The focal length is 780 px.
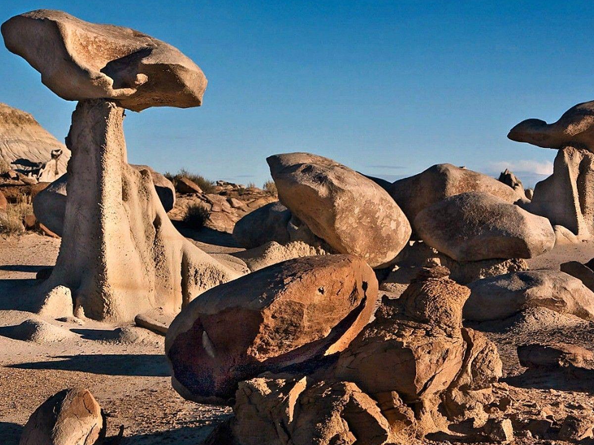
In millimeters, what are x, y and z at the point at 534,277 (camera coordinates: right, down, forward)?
(2625, 604, 8484)

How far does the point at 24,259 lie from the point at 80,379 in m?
7.66

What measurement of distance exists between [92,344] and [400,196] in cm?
664

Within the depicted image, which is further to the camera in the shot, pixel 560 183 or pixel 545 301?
pixel 560 183

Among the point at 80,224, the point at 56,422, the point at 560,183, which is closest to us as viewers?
the point at 56,422

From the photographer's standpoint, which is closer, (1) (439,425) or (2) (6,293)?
(1) (439,425)

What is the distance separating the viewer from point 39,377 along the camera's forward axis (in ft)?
19.5

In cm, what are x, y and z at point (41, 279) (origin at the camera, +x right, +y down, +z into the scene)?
(-309, 69, 944)

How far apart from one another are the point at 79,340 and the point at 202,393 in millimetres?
3094

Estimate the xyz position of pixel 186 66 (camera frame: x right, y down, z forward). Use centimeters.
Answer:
(-111, -157, 792)

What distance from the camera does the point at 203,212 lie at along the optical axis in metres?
17.6

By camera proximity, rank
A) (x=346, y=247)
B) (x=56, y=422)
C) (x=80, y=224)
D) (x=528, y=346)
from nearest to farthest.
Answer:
(x=56, y=422) < (x=528, y=346) < (x=80, y=224) < (x=346, y=247)

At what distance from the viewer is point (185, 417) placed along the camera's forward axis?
16.3ft

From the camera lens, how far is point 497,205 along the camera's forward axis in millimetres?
10126

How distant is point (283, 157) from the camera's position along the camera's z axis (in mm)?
9911

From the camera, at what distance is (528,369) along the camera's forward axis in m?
6.01

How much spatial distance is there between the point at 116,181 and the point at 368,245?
129 inches

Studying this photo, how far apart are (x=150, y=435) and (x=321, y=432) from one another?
1.38 m

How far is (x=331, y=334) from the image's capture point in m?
4.41

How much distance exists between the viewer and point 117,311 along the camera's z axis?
794cm

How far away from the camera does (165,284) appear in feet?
27.8

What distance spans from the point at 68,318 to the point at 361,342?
4.61 m

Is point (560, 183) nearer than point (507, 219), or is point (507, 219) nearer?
point (507, 219)
